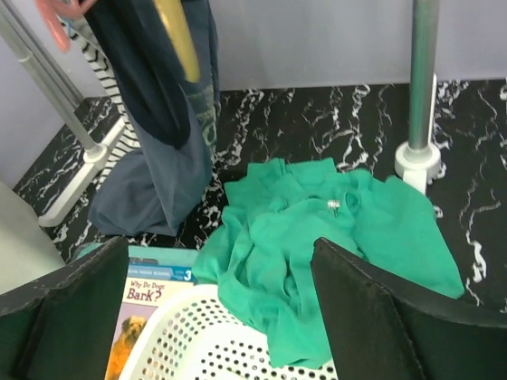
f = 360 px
The basket at (190, 340), left or right of the fingertips, and how much in millimeters? Return JSON. Use signs: + is right. -> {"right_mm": -36}
how far till the fingertips are even with the basket at (190, 340)
Answer in millimeters. Return JSON. -> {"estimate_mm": 72}
Measure how far the navy garment at (156, 185) is from the gripper's fingertips. Answer in millimeters. Return JSON. -> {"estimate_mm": 316}
